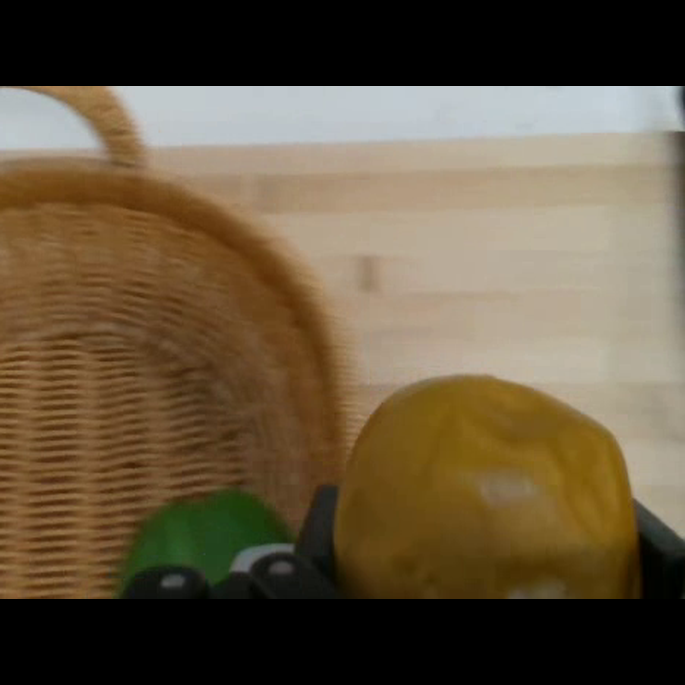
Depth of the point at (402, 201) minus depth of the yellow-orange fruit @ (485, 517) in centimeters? 32.7 centimeters
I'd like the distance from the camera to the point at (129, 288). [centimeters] 41.4 centimeters
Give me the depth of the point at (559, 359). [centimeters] 41.7 centimeters
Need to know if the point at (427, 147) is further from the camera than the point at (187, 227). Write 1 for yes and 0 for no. 1
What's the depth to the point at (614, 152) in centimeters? 47.1 centimeters
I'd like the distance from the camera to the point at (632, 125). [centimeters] 48.2 centimeters
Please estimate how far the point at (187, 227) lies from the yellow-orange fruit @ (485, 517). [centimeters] 28.4 centimeters
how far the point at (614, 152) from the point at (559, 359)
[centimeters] 12.5 centimeters
